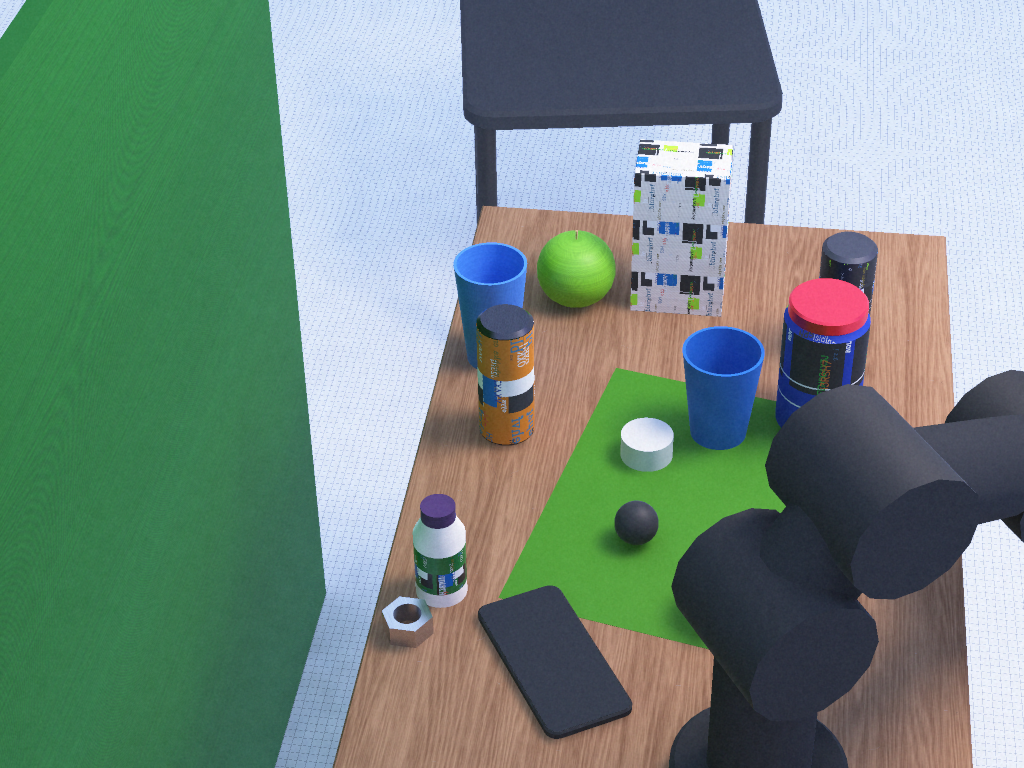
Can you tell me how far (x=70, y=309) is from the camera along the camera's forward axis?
159.1 cm

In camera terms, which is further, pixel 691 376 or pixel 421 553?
pixel 691 376

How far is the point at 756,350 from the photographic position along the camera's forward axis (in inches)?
74.53

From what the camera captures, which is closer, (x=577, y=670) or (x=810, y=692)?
(x=810, y=692)

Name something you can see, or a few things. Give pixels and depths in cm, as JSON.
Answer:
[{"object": "cup", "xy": [721, 384], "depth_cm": 185.8}, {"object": "box", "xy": [680, 227], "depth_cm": 202.2}]

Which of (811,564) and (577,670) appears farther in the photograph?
(577,670)

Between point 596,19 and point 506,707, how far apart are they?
151.2 centimetres

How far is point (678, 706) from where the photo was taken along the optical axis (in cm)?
166.9

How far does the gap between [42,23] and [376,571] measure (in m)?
1.346

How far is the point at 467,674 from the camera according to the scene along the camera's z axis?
1.699 meters

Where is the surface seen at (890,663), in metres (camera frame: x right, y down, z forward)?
(0.318, 0.235, 1.703)

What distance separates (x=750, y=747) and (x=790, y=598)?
155mm

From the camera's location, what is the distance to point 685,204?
6.575 ft

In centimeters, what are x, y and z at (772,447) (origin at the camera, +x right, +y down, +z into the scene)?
(18.7, 4.6, 145.4)

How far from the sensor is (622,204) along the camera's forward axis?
3.398 meters

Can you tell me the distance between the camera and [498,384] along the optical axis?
187.9 cm

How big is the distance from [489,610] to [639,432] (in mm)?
257

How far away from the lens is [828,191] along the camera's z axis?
3421 mm
